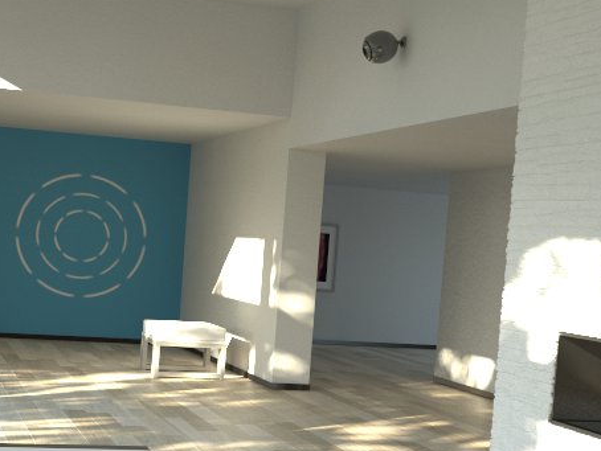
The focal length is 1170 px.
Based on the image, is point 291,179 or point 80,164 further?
point 80,164

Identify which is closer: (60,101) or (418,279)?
(60,101)

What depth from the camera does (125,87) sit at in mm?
9073

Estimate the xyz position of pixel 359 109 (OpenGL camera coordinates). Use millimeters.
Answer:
(395, 786, -8093)

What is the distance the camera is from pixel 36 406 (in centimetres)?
757

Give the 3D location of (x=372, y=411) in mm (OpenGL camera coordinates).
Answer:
(529, -1370, -8586)

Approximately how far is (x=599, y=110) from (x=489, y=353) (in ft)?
17.4

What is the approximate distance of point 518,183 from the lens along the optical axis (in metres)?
5.62

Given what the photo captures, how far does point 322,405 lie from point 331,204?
19.4 feet

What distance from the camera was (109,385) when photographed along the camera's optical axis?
8.93 m

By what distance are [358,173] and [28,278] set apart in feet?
11.8

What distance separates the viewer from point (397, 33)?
24.8 feet

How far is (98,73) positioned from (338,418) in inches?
127

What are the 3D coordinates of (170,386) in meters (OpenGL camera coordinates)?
(-1.03, -1.27, -9.14)

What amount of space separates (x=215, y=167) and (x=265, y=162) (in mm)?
1714

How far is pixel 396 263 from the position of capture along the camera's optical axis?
1472 cm

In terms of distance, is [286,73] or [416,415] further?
[286,73]

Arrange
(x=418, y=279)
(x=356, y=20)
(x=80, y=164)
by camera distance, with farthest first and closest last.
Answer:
1. (x=418, y=279)
2. (x=80, y=164)
3. (x=356, y=20)

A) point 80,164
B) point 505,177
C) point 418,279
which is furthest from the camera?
point 418,279

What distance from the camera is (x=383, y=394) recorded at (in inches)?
381

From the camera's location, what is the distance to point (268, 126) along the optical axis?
33.1 ft

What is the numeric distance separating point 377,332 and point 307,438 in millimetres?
7554

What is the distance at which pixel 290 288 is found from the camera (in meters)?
9.51
